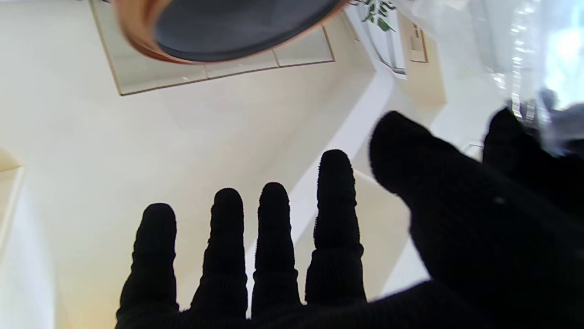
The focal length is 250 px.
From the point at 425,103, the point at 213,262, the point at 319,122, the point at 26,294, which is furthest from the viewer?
the point at 425,103

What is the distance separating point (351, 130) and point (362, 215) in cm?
15.1

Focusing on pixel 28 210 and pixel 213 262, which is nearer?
pixel 213 262

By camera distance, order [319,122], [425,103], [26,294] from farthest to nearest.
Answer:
[425,103]
[319,122]
[26,294]

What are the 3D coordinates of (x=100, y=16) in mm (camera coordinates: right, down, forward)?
(-231, -193, 314)

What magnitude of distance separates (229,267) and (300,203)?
281mm

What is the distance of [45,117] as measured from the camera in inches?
11.59

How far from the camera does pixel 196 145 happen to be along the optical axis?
1.165 ft

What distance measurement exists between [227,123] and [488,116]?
74.0cm

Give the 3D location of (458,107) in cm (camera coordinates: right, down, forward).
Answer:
(47.5, -16.0, 66.5)

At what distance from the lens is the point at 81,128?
0.307 metres

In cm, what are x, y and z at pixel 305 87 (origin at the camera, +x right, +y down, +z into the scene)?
(4.0, -13.6, 42.4)

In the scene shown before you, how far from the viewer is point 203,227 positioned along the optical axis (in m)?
0.349

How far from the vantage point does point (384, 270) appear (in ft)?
1.446

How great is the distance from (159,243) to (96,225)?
254 millimetres

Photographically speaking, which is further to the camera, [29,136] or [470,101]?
[470,101]

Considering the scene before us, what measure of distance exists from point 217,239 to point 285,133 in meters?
0.290

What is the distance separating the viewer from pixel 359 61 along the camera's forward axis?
47.3cm

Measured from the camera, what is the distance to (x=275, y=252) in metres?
0.130

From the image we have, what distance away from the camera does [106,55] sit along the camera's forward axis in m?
0.318

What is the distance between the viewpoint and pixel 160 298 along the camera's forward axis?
10.8 centimetres

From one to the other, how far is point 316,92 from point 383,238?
28.3 centimetres
